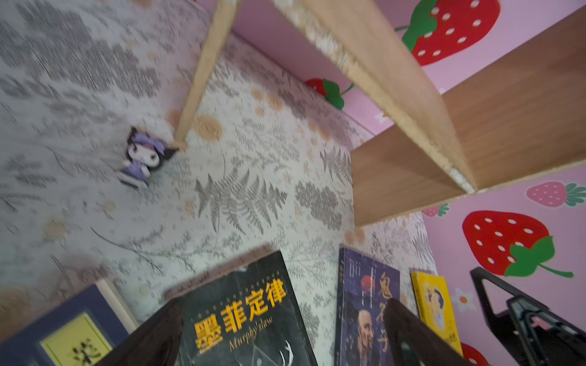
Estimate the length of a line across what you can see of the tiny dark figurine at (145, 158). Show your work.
Physical size: about 5.6 cm
Edges: (133, 187), (155, 137)
Apparent size = sqrt((155 - 133)^2 + (187 - 137)^2) = 55 px
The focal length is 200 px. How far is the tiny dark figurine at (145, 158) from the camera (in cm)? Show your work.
Depth = focal length * physical size / apparent size = 200 * 5.6 / 55 = 20.4 cm
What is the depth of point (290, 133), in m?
0.428
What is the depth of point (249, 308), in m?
0.250
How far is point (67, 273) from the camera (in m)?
0.183
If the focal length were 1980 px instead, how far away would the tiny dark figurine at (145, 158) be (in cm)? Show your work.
Depth = focal length * physical size / apparent size = 1980 * 5.6 / 55 = 201.6 cm
